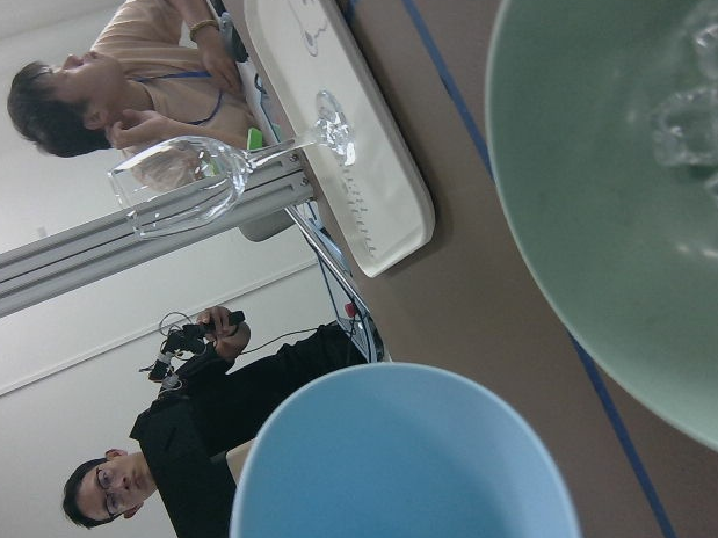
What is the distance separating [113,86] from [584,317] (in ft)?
4.437

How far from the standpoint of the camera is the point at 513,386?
37.8cm

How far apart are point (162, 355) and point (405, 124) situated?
1.028 metres

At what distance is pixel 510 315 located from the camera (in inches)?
13.37

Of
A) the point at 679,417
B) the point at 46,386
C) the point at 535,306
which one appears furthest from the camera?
the point at 46,386

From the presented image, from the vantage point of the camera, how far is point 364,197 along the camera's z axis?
1.655 ft

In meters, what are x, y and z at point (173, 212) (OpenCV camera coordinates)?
(-0.154, -0.047, 0.446)

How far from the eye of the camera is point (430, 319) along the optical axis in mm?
478

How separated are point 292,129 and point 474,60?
401 millimetres

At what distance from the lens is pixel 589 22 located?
157mm

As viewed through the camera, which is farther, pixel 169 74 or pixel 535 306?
pixel 169 74

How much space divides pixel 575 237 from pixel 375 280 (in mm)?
414

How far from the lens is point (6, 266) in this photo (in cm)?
59.2

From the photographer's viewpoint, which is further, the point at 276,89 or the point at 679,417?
the point at 276,89

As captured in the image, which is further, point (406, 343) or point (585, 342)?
point (406, 343)

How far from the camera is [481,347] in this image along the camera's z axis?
1.315 ft

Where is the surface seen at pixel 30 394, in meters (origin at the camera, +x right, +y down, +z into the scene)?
(-1.430, 0.549, 2.330)

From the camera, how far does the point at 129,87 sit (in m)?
1.295

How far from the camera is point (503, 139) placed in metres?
0.175

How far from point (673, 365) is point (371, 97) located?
0.269 metres

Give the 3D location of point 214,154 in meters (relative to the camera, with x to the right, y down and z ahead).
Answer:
(-0.119, -0.094, 0.445)

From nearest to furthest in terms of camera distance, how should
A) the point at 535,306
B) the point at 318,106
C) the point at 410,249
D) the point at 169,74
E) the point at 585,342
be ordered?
the point at 585,342 → the point at 535,306 → the point at 410,249 → the point at 318,106 → the point at 169,74

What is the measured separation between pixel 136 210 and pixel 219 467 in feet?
2.895
